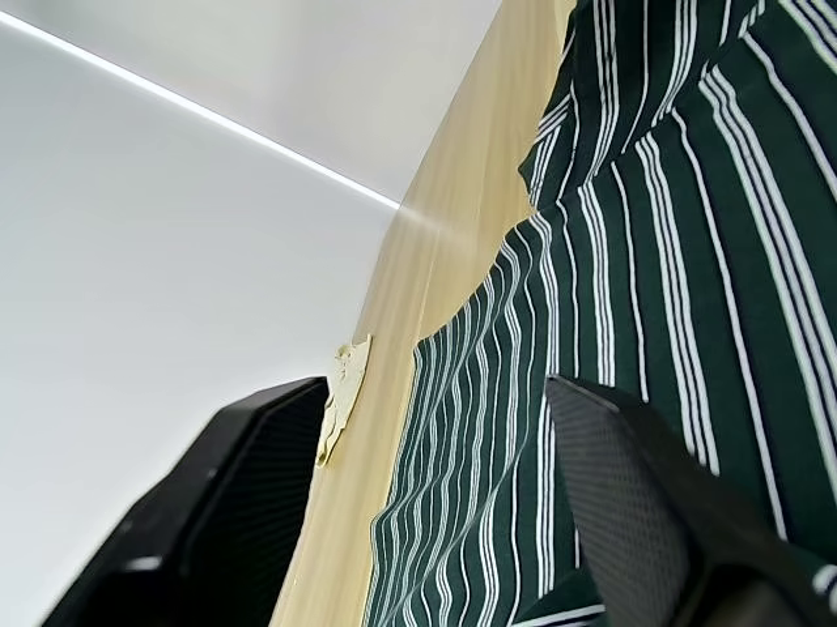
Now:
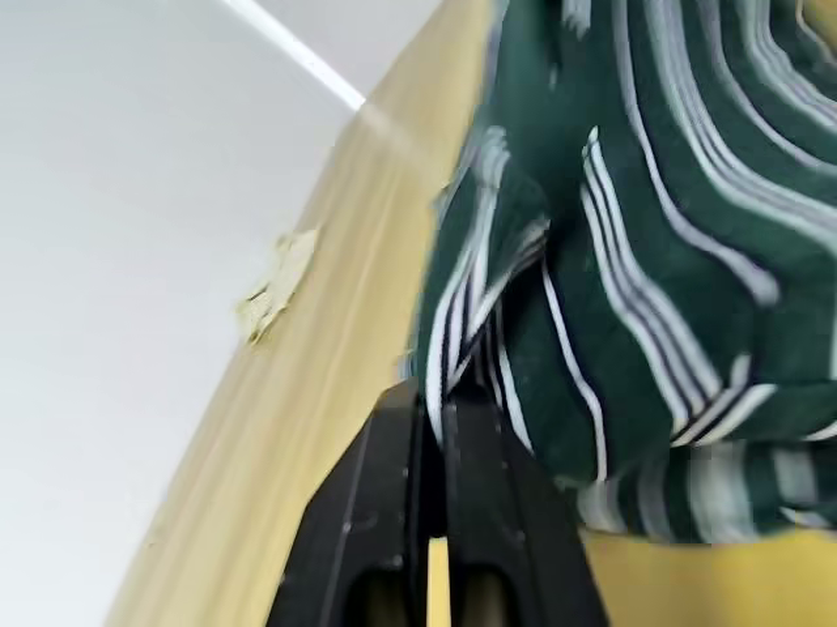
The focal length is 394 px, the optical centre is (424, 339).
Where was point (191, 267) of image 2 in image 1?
hidden
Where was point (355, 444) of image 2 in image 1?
on the gripper
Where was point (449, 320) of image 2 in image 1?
moved
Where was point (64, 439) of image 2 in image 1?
hidden
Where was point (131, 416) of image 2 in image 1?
hidden
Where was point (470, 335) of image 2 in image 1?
moved
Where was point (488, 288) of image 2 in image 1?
moved
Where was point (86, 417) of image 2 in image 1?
hidden
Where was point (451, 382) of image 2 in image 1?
moved
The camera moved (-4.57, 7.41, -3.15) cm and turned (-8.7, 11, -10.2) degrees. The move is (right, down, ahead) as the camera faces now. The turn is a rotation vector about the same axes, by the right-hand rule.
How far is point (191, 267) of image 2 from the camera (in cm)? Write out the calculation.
In image 1: hidden, so can't triangulate
Estimated depth ≈ 66.2 cm
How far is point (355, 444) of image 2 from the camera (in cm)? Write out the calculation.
In image 1: it moves with the camera, so can't triangulate
Estimated depth ≈ 6.7 cm
